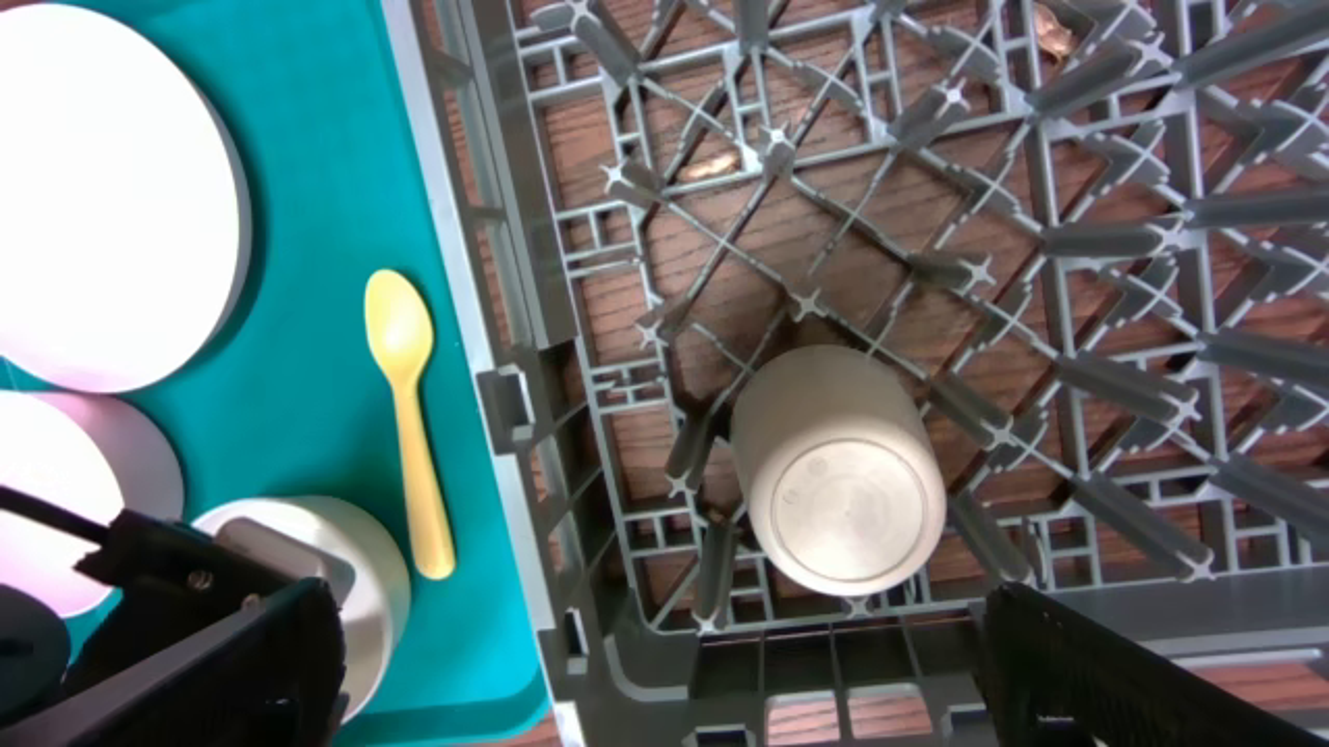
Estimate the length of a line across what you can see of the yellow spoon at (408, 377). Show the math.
Real size: about 15.7 cm
Opposite edges: (387, 271), (449, 573)
Size in the image = sqrt((449 - 387)^2 + (573 - 271)^2) = 308 px
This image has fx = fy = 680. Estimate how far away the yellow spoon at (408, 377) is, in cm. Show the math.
Depth = focal length * real size / size in the image = 680 * 15.7 / 308 = 34.7 cm
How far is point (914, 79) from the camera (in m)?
0.273
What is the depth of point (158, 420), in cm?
37.0
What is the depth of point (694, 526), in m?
0.314
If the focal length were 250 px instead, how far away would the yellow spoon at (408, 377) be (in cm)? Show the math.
Depth = focal length * real size / size in the image = 250 * 15.7 / 308 = 12.7 cm
